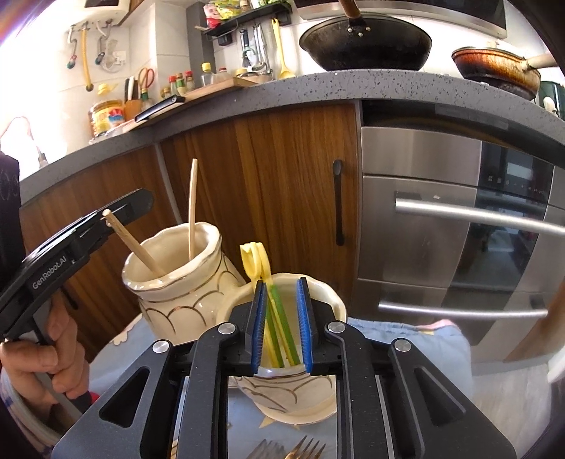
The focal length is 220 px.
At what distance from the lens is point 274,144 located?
1.142ft

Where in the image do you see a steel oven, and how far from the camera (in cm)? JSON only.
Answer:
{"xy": [441, 230], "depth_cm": 29.3}

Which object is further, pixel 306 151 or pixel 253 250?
pixel 306 151

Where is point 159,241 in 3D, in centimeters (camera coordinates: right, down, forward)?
(-10.8, 0.7, 16.8)

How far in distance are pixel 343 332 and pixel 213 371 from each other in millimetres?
46

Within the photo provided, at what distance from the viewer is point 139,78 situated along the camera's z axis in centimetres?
61.6

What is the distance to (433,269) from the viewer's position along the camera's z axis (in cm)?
33.3

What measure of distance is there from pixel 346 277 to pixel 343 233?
0.339 feet

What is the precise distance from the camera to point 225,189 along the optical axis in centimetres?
44.2

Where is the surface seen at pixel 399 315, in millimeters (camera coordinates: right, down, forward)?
(238, 167, 377)

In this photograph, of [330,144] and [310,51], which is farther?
[310,51]

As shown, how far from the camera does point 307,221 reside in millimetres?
400

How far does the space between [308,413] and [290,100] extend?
1.207 feet

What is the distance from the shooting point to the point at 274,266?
0.49 metres

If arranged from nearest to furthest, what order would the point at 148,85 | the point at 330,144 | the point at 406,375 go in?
the point at 406,375
the point at 330,144
the point at 148,85

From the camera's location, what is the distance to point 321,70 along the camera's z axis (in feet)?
2.23

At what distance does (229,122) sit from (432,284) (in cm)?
49.7

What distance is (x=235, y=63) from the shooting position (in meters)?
0.77
